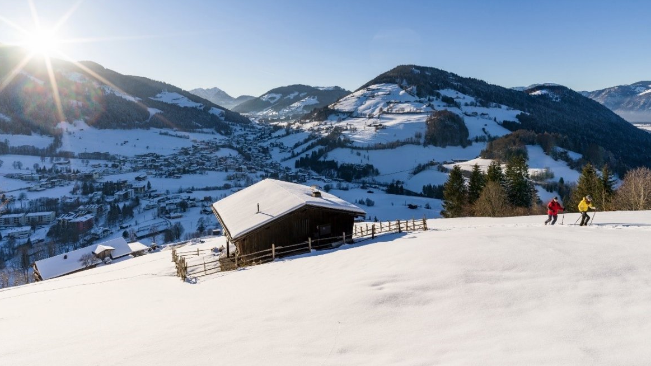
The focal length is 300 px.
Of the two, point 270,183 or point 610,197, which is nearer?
point 270,183

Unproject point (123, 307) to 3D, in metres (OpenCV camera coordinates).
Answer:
(-8.09, 5.01, 12.07)

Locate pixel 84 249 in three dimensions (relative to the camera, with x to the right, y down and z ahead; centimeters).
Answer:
(-3783, 1046, 4725)

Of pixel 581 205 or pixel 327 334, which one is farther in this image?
pixel 581 205

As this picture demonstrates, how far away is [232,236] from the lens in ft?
68.4

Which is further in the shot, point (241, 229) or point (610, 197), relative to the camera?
point (610, 197)

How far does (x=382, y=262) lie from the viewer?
13.2m

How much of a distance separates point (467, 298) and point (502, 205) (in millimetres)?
43966

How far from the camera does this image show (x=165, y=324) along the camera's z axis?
357 inches

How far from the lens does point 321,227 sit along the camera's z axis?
23545 millimetres

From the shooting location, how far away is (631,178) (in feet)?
117

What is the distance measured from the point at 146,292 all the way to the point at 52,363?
8192 millimetres

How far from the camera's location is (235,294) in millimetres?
12152

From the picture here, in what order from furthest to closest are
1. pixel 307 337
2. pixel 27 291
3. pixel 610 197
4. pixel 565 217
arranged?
pixel 610 197 → pixel 565 217 → pixel 27 291 → pixel 307 337

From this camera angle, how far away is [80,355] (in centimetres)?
724

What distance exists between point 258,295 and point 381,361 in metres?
7.02

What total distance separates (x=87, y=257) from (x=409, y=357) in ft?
185

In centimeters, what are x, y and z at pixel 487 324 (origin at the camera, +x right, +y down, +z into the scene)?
(352, 309, 644)

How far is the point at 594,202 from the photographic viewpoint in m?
39.9

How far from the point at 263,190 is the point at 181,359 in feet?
72.5

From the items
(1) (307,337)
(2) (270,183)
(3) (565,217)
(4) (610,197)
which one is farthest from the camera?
(4) (610,197)

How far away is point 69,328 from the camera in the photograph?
972cm

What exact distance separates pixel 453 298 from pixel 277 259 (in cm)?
1426
